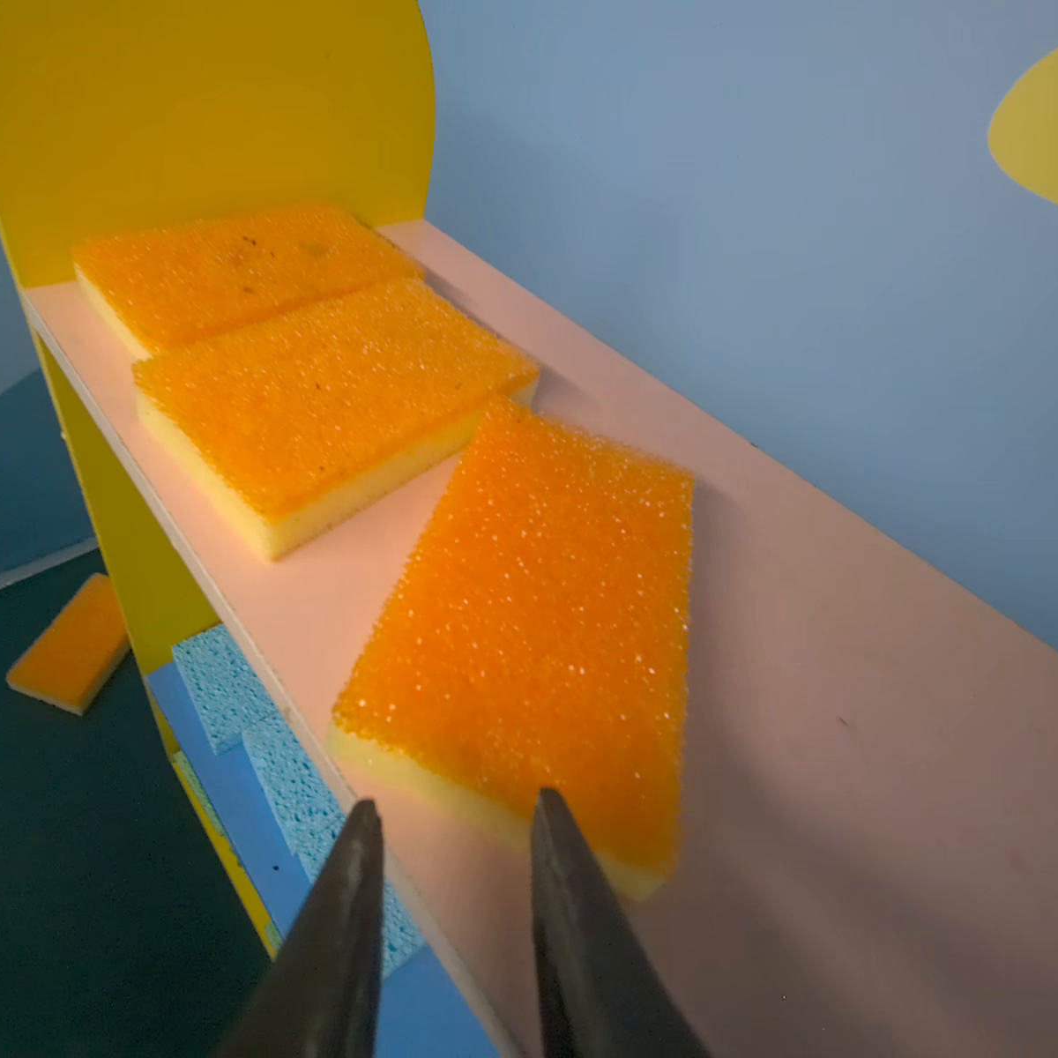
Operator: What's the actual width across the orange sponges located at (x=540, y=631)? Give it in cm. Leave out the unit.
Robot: 6.9
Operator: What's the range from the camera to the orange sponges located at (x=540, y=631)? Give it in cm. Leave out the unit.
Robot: 13.7
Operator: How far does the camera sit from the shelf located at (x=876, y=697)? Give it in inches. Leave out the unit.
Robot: 6.5
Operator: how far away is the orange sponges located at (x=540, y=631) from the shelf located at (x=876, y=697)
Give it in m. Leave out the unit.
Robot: 0.104
